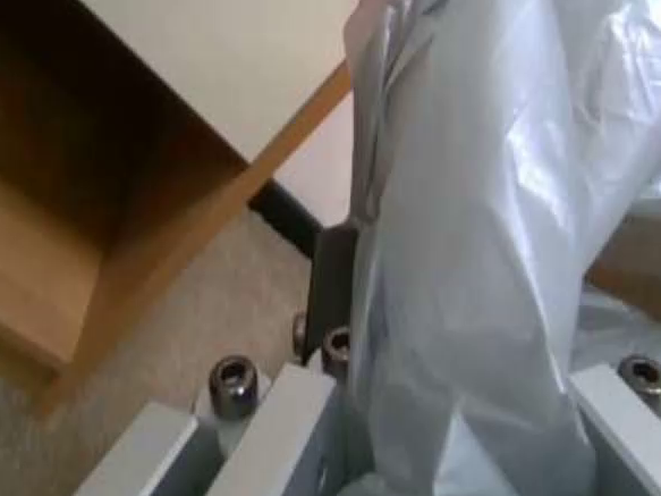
- depth order the point at 171,57 vs the point at 47,26 - farther: the point at 47,26
- the point at 202,194/the point at 221,51 farther from lens: the point at 202,194
- larger camera distance the point at 264,120 or the point at 42,225: the point at 42,225
